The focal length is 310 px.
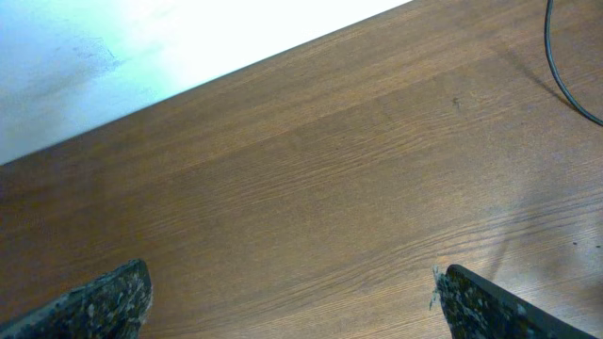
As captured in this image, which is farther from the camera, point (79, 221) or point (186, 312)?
point (79, 221)

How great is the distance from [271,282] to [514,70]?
506 millimetres

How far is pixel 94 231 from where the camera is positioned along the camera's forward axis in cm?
55.7

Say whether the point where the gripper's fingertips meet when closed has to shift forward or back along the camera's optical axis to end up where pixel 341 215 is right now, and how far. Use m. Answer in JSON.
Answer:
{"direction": "forward", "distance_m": 0.383}

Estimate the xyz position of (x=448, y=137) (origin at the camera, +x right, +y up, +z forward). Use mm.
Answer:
(227, 51, 473)

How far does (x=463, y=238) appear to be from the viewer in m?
0.44

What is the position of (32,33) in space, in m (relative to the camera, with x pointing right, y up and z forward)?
(-0.348, 0.176, 0.391)

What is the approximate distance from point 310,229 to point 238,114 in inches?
9.50

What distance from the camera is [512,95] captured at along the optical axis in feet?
1.53

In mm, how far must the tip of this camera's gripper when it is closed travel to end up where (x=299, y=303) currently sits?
404

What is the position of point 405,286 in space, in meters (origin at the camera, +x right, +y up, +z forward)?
(0.149, -0.168, 0.439)

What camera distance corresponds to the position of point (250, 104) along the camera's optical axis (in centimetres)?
55.1

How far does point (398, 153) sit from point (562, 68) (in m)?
0.28

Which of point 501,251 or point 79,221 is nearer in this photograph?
point 501,251

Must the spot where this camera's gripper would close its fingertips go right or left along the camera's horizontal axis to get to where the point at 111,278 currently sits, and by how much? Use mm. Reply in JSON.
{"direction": "left", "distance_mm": 47}

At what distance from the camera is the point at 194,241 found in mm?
516

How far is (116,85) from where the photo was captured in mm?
518

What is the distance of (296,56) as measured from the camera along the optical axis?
0.56 meters

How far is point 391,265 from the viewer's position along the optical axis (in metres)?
0.45

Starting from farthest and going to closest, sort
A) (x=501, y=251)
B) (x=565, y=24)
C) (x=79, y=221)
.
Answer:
(x=79, y=221) → (x=565, y=24) → (x=501, y=251)

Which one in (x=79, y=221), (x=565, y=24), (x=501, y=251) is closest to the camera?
(x=501, y=251)

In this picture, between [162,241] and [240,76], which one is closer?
[162,241]

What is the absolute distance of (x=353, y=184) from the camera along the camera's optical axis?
0.49 m

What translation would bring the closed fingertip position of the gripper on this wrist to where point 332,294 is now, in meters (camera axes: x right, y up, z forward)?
(0.046, -0.152, 0.361)

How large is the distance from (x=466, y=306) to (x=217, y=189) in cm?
48.4

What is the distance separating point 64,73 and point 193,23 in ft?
0.71

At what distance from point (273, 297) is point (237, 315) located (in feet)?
0.21
